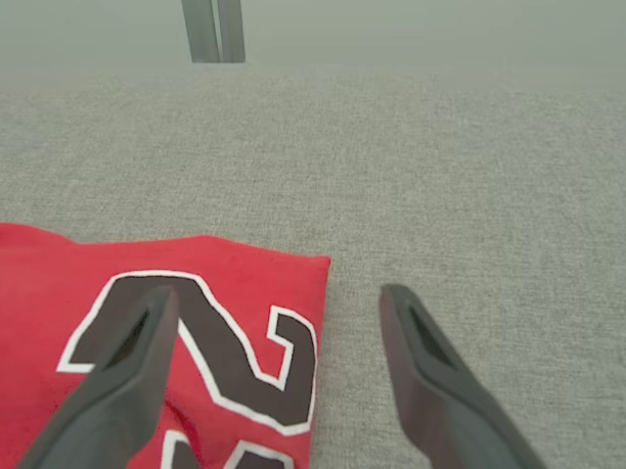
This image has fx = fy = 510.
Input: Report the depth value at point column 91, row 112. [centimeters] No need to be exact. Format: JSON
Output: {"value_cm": 32}
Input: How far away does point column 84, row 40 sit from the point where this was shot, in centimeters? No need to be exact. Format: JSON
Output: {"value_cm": 69}
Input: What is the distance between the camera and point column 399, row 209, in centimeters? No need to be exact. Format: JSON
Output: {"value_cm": 25}
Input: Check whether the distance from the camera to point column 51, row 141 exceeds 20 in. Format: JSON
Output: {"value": false}
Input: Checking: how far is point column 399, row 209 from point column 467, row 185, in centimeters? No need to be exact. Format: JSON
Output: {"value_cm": 4}
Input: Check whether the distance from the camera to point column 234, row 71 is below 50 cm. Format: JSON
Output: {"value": true}
